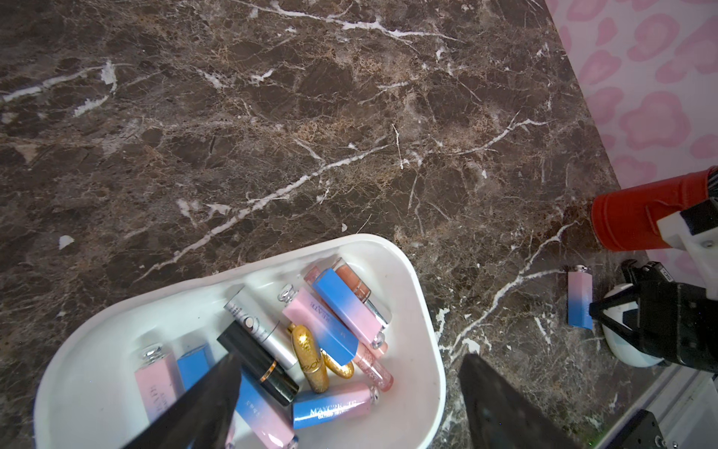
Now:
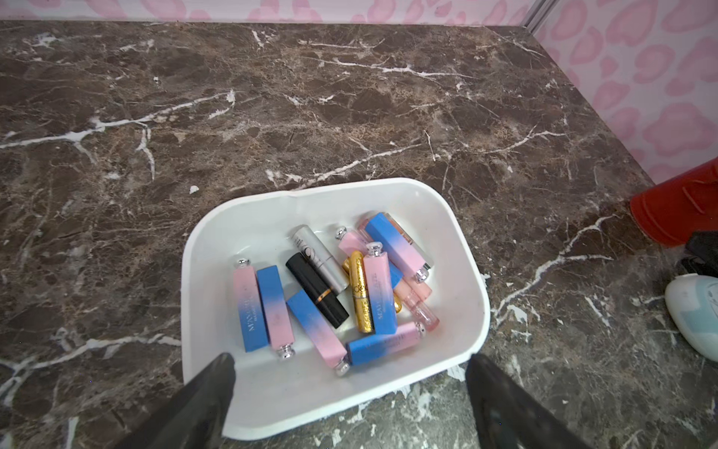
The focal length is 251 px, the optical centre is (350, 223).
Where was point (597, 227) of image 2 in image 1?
[558, 237]
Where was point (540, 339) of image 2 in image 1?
hidden
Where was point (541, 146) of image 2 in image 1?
[520, 140]
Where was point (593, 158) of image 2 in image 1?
[568, 153]
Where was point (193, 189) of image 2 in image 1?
[64, 241]
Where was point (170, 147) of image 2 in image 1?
[13, 172]
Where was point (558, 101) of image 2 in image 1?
[547, 76]
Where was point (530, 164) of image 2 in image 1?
[505, 166]
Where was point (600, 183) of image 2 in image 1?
[570, 184]
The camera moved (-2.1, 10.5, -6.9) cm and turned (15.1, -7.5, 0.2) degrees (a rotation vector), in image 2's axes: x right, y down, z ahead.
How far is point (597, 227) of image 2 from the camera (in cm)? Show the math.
Match in image 1: (558, 237)
Lens distortion: small
With the camera's turn undone = (558, 237) rotated by (-15.1, 7.5, -0.2) degrees = (635, 312)
Disparity in y = 312 − 227 = 85 px
Pixels from centre = 312 − 223 = 89 px
Depth = (focal length × move down − pixels from centre × move ahead) ÷ disparity = (251 × 10.5 − 89 × (-6.9)) ÷ 85 = (2635.5 − (-614.1)) ÷ 85 = 3249.6 ÷ 85 = 38.2 cm
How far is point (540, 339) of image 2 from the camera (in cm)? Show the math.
Match in image 1: hidden, so can't triangulate
Depth ≈ 29.0 cm
